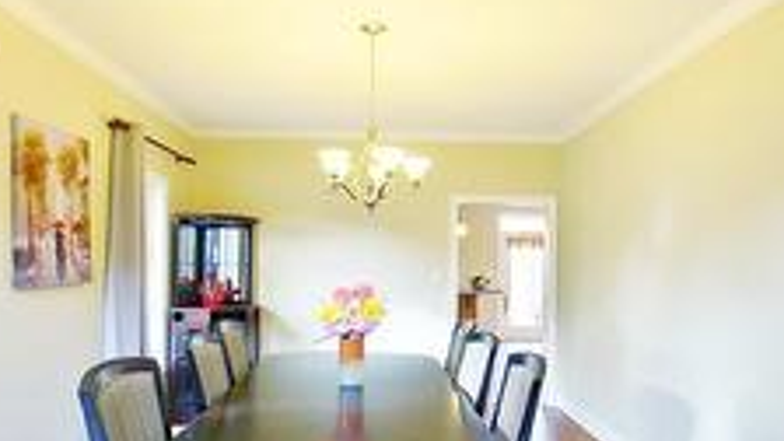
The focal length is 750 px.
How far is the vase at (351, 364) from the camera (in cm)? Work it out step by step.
Opposite edges: (352, 331), (352, 389)
Real span ≈ 24.0 cm
Span in pixels = 389 - 331 = 58 px
Depth = focal length * real span / span in pixels = 750 * 24.0 / 58 = 310.3 cm
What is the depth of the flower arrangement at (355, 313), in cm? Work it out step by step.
Opposite edges: (313, 312), (387, 312)
Real span ≈ 29.0 cm
Span in pixels = 387 - 313 = 74 px
Depth = focal length * real span / span in pixels = 750 * 29.0 / 74 = 293.9 cm
